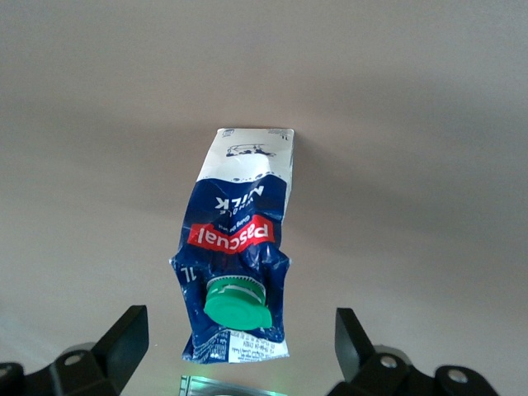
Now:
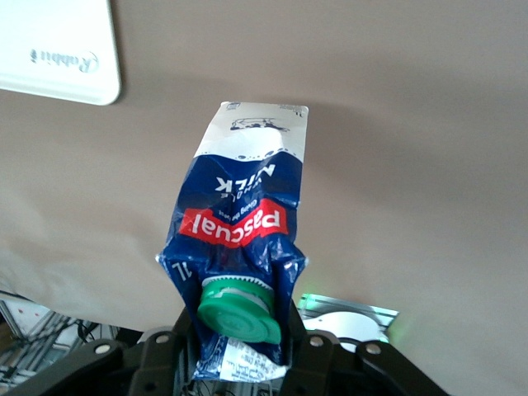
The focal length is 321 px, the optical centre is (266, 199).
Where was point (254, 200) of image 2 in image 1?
moved
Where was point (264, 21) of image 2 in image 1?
[54, 112]
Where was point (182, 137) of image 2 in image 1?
[5, 219]
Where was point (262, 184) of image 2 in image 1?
moved
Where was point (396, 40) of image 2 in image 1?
[195, 135]
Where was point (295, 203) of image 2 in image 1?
moved
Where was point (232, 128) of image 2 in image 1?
moved
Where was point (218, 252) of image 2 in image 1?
moved
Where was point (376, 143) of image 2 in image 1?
hidden
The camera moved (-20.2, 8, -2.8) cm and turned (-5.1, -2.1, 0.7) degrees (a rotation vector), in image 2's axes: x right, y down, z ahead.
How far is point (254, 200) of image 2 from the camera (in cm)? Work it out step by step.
Same point in image 1: it moved, so can't triangulate
Estimated depth: about 14.5 cm
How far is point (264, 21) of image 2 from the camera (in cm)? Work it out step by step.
Same point in image 1: (54, 112)
Lens distortion: small
Corrected for the turn = (54, 112) rotated by (5.1, 2.1, -0.7) degrees = (64, 86)
Disparity in x = 64 - 264 = -200 px
Pixels from centre = 64 - 266 = -202 px
Depth = (focal length * move right - pixels from centre * move ahead) / disparity = (321 * (-20.2) - (-202) * (-2.8)) / (-200) = (-6484.2 - 565.6) / (-200) = -7049.8 / (-200) = 35.2 cm
